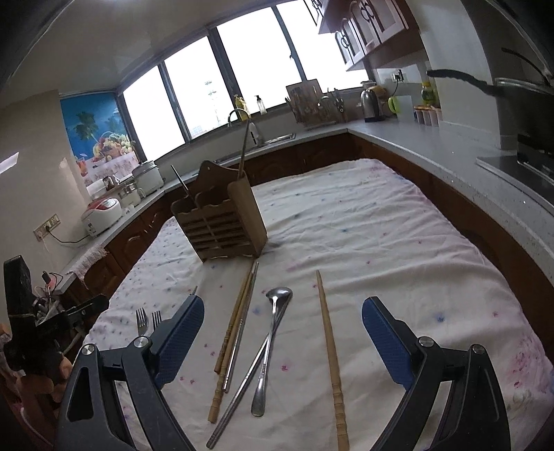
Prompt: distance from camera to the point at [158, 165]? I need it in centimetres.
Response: Looks like 198.1 centimetres.

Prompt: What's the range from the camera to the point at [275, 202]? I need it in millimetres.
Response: About 573 millimetres from the camera.

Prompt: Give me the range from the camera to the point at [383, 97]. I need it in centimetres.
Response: Roughly 128.0 centimetres.

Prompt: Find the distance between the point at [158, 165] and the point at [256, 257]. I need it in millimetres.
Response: Looks like 2231 millimetres.

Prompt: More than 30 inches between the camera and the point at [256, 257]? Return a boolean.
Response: False

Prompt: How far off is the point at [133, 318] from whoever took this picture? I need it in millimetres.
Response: About 331 millimetres from the camera.

